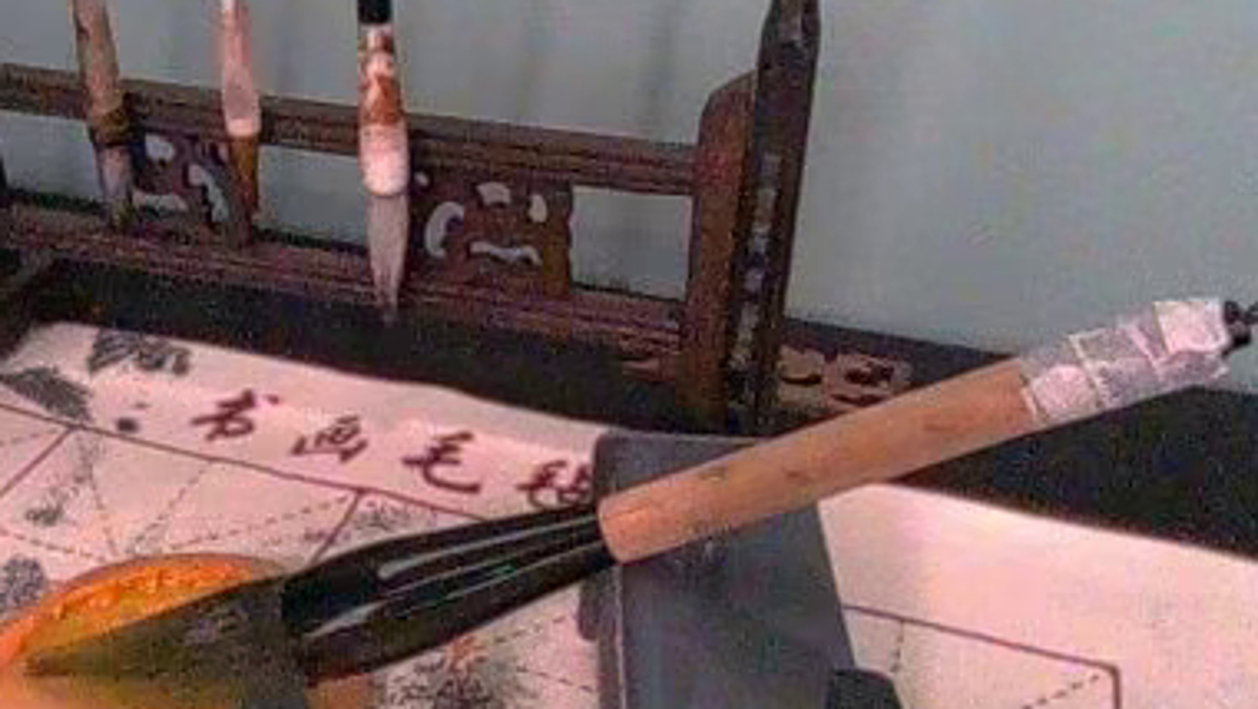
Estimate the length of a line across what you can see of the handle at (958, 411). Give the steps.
Real size ≈ 11.3 cm
Opposite edges: (600, 524), (1229, 326)
Size in pixels = sqrt((1229 - 600)^2 + (524 - 326)^2) = 659 px
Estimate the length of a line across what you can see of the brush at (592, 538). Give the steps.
Real size ≈ 22.7 cm
Opposite edges: (128, 678), (1250, 340)
Size in pixels = sqrt((1250 - 128)^2 + (678 - 340)^2) = 1172 px
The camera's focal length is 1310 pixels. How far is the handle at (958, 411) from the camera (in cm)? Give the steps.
Depth = focal length * real size / size in pixels = 1310 * 11.3 / 659 = 22.5 cm
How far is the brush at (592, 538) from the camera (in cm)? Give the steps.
Depth = focal length * real size / size in pixels = 1310 * 22.7 / 1172 = 25.4 cm
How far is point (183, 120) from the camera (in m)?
0.358
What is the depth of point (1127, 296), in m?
0.423
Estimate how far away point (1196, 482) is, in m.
0.378
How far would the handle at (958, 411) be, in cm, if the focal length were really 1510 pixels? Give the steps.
Depth = focal length * real size / size in pixels = 1510 * 11.3 / 659 = 25.9 cm
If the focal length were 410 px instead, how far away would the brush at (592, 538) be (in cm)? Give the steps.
Depth = focal length * real size / size in pixels = 410 * 22.7 / 1172 = 7.9 cm
